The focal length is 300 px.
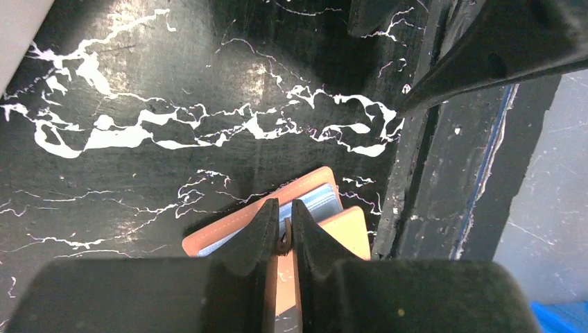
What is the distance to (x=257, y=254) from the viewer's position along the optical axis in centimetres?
7.8

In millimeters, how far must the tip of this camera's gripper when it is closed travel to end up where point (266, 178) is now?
48

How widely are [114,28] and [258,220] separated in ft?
0.393

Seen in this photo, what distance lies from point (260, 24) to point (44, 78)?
0.362 ft

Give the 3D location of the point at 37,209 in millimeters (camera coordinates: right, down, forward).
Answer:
(-134, 21, 158)

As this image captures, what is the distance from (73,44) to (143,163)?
66 millimetres

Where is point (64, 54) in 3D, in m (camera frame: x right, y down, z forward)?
(-0.107, -0.055, 0.141)

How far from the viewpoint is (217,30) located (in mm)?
161

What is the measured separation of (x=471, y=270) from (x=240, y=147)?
0.528 feet

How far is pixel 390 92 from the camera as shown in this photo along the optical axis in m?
0.206

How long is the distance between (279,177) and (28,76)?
0.457 feet

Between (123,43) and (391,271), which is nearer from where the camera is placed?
(391,271)

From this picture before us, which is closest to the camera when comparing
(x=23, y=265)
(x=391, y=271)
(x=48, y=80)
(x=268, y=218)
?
(x=391, y=271)

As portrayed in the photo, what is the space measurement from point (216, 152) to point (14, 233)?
4.50 inches

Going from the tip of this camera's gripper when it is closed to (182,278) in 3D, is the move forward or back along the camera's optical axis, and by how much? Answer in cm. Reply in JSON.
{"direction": "back", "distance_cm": 11.8}

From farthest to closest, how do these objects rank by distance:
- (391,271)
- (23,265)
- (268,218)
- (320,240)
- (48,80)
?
(23,265), (48,80), (268,218), (320,240), (391,271)

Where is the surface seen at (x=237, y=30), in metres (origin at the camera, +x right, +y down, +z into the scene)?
(-0.028, -0.076, 0.164)

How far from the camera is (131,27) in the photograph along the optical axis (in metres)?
0.147

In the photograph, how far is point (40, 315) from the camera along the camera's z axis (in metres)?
0.029

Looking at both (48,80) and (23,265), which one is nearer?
(48,80)

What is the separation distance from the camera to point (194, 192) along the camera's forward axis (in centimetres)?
18.2

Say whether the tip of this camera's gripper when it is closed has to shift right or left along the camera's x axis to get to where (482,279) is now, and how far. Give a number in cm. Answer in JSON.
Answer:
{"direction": "right", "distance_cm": 2.3}

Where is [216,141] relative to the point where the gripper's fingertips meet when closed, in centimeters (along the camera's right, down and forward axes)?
(-4.0, -3.4, 2.8)

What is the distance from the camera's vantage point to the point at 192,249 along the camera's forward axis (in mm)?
169

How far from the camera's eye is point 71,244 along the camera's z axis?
168 mm

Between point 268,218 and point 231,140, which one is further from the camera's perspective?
point 231,140

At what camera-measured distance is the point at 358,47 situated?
0.618 feet
